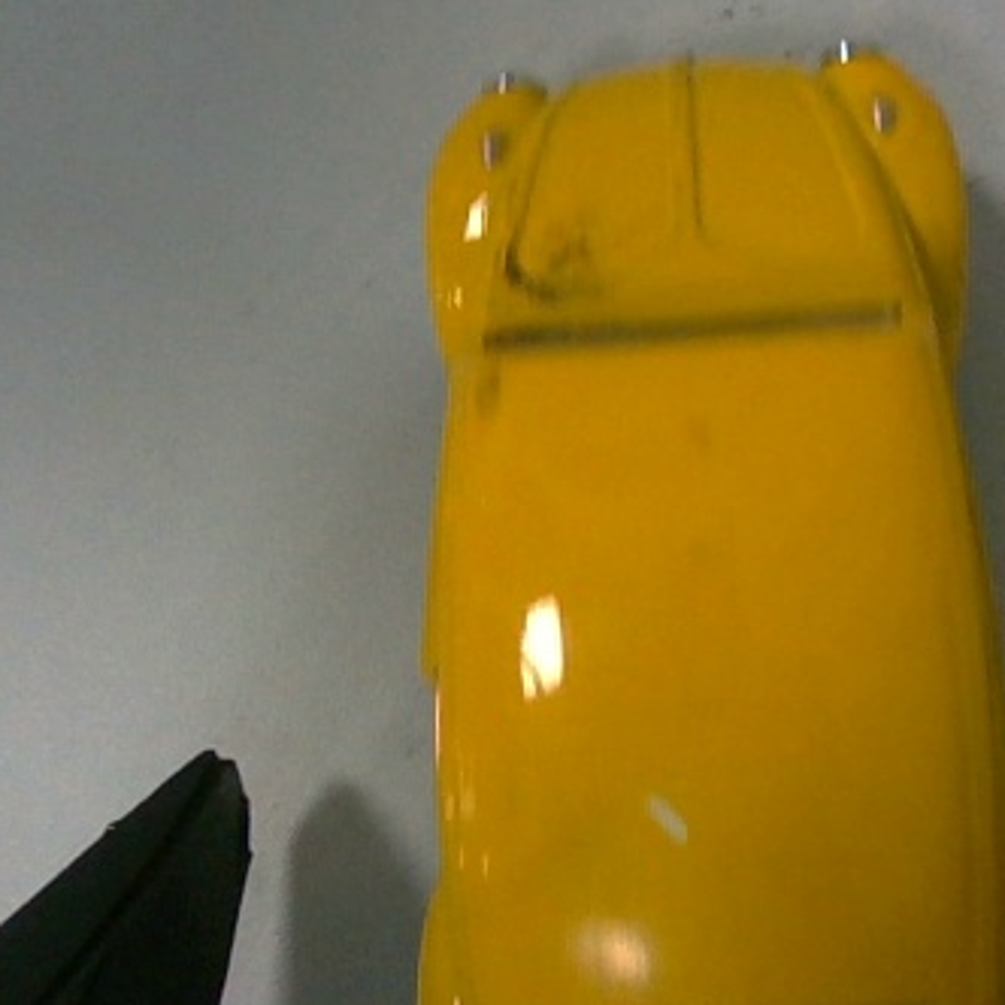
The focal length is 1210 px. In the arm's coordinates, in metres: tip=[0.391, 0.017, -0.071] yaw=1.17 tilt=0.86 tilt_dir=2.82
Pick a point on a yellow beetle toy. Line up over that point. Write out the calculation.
Yellow beetle toy: pixel (697, 667)
Where the gripper would land: (685, 766)
Offset right in the picture ~ 0.001 m
Offset up in the picture ~ 0.004 m
Picture right, in the arm's axes = (cos(yaw), sin(yaw)) = (cos(1.17), sin(1.17)) = (0.390, 0.921)
Picture up, in the arm's axes = (-sin(yaw), cos(yaw)) = (-0.921, 0.390)
Move = offset right * picture right + offset up * picture up = 0.001 * (0.390, 0.921) + 0.004 * (-0.921, 0.390) = (-0.003, 0.002) m
Target = tip + move = (0.391, 0.017) + (-0.003, 0.002) = (0.388, 0.019) m
Length of the move = sqrt((-0.003)**2 + 0.002**2) = 0.004 m
Lined up before the move (within 0.02 m)? 0.004 < 0.02, so yes
